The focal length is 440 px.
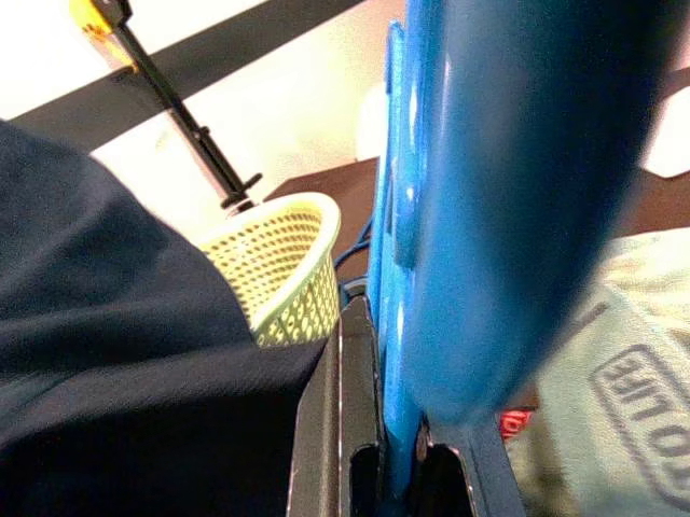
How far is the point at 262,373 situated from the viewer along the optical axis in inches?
3.64

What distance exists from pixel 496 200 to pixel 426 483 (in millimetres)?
42

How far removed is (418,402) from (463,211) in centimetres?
3.1

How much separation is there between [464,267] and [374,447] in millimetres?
28

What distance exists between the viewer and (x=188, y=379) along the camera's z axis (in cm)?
9.5

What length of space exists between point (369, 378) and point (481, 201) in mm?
35

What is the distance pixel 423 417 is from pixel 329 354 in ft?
0.062

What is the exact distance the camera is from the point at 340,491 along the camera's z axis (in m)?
0.056

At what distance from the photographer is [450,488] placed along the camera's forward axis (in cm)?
6.1

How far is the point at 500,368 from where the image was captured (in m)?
0.058

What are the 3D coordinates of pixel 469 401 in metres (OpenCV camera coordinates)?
(0.018, 0.021, 0.062)

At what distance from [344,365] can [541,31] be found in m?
0.055

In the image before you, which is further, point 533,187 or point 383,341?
point 383,341

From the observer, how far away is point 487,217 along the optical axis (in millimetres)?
49

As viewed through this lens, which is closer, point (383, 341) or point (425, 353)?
point (425, 353)

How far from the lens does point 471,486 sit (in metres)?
0.056

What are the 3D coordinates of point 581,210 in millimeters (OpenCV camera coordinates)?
(26, -5, 47)

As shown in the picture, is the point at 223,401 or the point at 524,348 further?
the point at 223,401

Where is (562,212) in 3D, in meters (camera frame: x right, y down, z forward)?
(0.024, -0.004, 0.048)

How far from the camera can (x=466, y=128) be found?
0.152ft

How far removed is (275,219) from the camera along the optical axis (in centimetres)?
47.9
